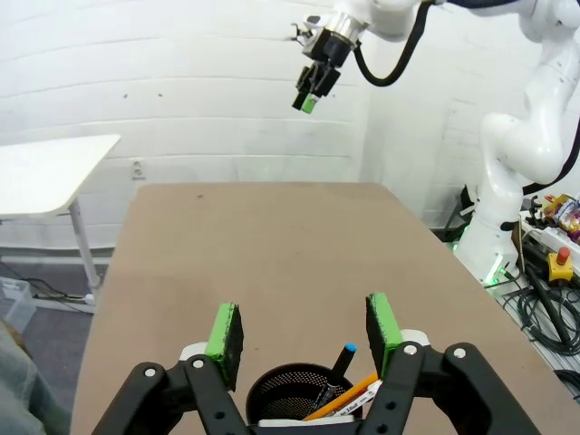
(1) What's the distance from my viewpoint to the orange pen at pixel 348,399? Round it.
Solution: around 0.20 m
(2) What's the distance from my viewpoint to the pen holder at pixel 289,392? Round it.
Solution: around 0.25 m
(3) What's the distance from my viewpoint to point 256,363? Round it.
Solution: around 0.34 m
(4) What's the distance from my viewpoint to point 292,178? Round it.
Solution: around 1.82 m
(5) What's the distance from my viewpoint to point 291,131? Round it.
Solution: around 1.69 m
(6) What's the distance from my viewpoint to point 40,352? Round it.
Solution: around 1.14 m
